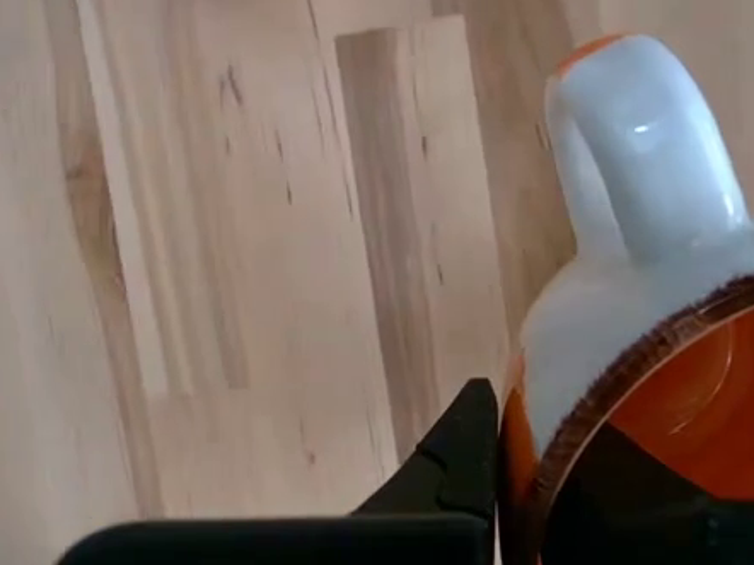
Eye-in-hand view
- Does the white handle span more than 6.1 centimetres in width?
A: Yes
B: No
- B
- Which lateral direction should the white handle be displaced in so that it is horizontally centred in the frame, the camera remaining stationary?
A: right
B: left
- B
